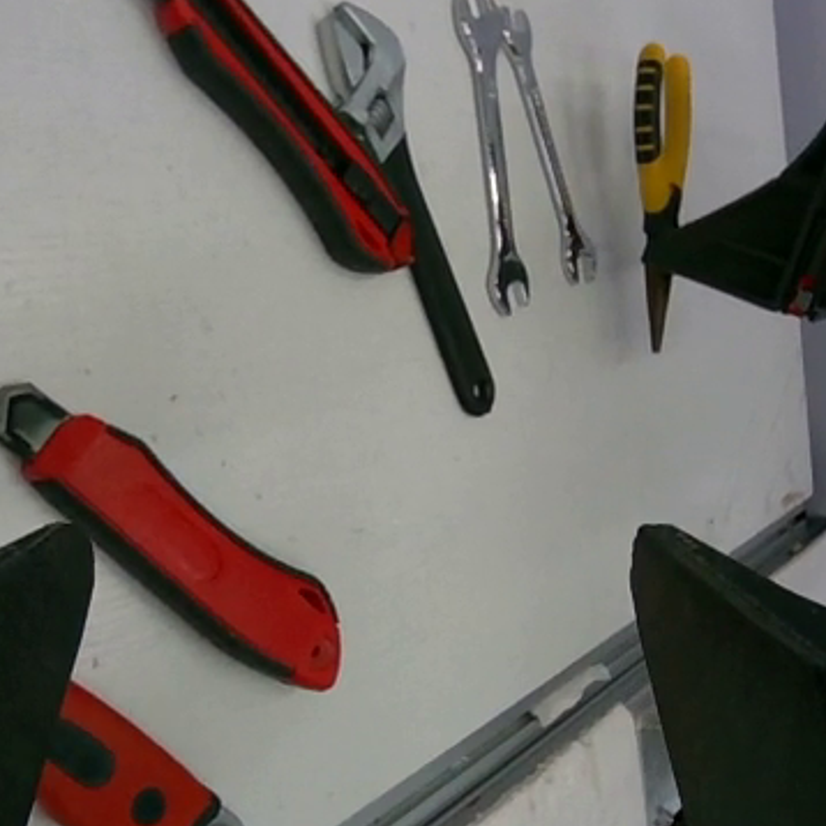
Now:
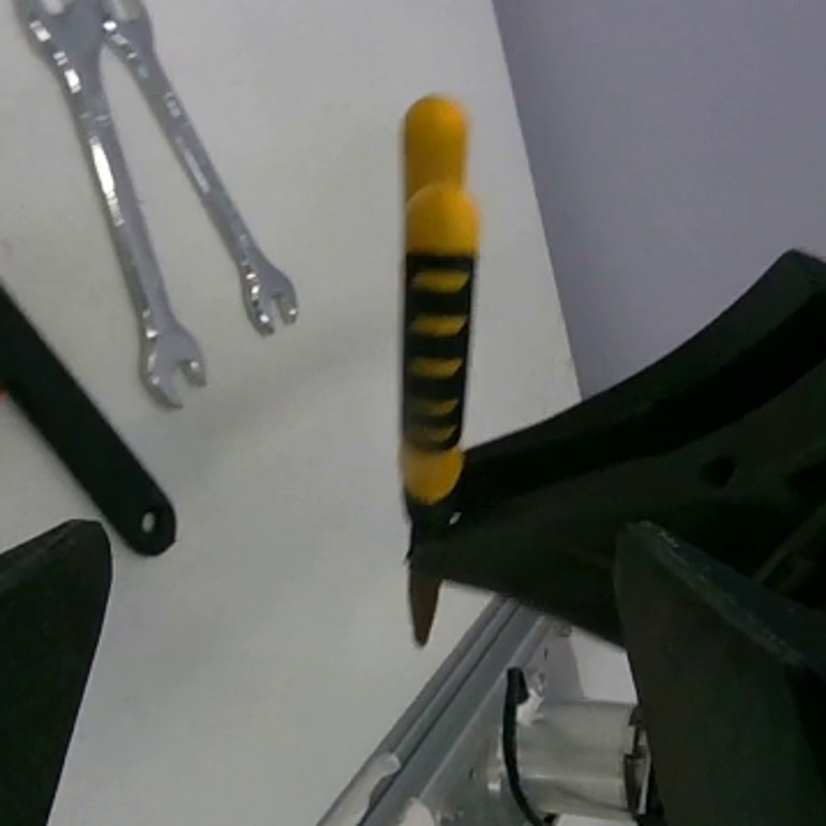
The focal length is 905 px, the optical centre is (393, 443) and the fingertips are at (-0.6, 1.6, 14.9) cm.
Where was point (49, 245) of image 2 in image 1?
[447, 177]
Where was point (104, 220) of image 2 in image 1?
[483, 167]
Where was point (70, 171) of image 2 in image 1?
[467, 129]
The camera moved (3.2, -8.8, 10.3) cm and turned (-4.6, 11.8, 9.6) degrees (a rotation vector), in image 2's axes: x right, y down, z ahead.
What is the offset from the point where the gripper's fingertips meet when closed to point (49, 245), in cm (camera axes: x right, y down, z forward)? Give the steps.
Match in image 1: (447, 177)
Lens distortion: small
Corrected for the turn = (447, 177) rotated by (4.6, -11.8, -9.6) degrees = (206, 102)
Parallax in x = 206 - 49 = 157 px
Pixels from centre = 206 - 393 = -187 px
Depth = (focal length * move right - pixels from centre * move ahead) / parallax = (905 * 3.2 - (-187) * 10.3) / 157 = (2896 - (-1926.1)) / 157 = 4822.1 / 157 = 30.7 cm
Right of the camera = (x - centre x) * depth / focal length = (49 - 393) * 30.7 / 905 = -11.7 cm
Down from the camera = (y - centre y) * depth / focal length = (245 - 443) * 30.7 / 905 = -6.7 cm
Offset = (right, down, depth) - fingertips = (-11.7, -6.7, 30.7) - (-0.6, 1.6, 14.9) = (-11.1, -8.3, 15.8) cm
Between the fingers? no
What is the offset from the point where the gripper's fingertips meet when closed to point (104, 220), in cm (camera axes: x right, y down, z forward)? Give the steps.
Match in image 1: (483, 167)
Lens distortion: small
Corrected for the turn = (483, 167) rotated by (4.6, -11.8, -9.6) degrees = (241, 88)
Parallax in x = 241 - 104 = 137 px
Pixels from centre = 241 - 393 = -152 px
Depth = (focal length * move right - pixels from centre * move ahead) / parallax = (905 * 3.2 - (-152) * 10.3) / 137 = (2896 - (-1565.6)) / 137 = 4461.6 / 137 = 32.6 cm
Right of the camera = (x - centre x) * depth / focal length = (104 - 393) * 32.6 / 905 = -10.4 cm
Down from the camera = (y - centre y) * depth / focal length = (220 - 443) * 32.6 / 905 = -8.0 cm
Offset = (right, down, depth) - fingertips = (-10.4, -8.0, 32.6) - (-0.6, 1.6, 14.9) = (-9.8, -9.6, 17.7) cm
Between the fingers? no
